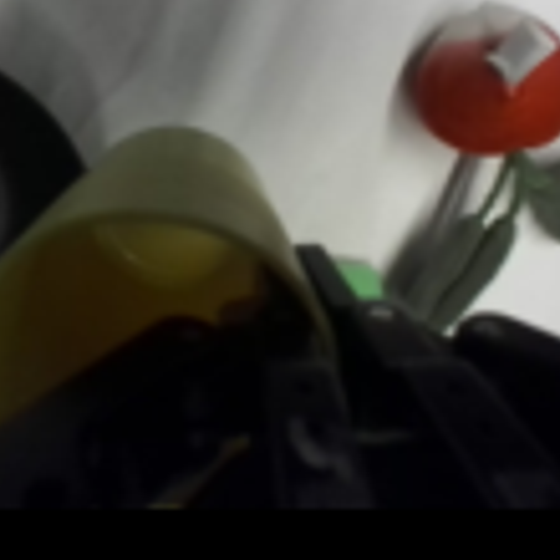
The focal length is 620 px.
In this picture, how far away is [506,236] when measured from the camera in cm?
36.2

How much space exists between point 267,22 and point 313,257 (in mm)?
213

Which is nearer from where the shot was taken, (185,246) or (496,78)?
(185,246)

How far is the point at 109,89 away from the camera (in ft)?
0.978

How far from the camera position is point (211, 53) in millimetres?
311

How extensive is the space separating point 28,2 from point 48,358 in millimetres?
200

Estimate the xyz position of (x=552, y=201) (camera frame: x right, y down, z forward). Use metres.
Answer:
(0.173, -0.053, 0.424)

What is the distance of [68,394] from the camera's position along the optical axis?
0.098 metres

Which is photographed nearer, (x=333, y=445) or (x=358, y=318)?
(x=333, y=445)

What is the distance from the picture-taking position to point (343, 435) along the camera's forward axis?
8.6 centimetres

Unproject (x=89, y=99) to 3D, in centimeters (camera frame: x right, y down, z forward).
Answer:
(-9.7, -9.2, 29.6)

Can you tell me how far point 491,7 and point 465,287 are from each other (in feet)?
0.505

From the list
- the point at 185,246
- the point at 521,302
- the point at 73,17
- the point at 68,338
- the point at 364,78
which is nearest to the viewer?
the point at 68,338

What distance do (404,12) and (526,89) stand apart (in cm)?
8.4

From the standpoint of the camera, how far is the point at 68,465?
0.279ft

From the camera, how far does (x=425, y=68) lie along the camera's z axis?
33.3 centimetres

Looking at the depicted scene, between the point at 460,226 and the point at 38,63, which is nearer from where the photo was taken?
the point at 38,63

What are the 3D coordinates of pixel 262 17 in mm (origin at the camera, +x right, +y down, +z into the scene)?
(-9, -139, 314)

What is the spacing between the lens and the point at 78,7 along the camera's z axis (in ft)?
0.908

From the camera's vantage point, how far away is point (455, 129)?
0.329m

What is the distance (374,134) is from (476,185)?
0.083 m

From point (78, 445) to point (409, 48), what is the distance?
325 mm

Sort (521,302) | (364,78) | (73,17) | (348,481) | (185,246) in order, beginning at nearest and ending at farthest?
(348,481) → (185,246) → (73,17) → (364,78) → (521,302)
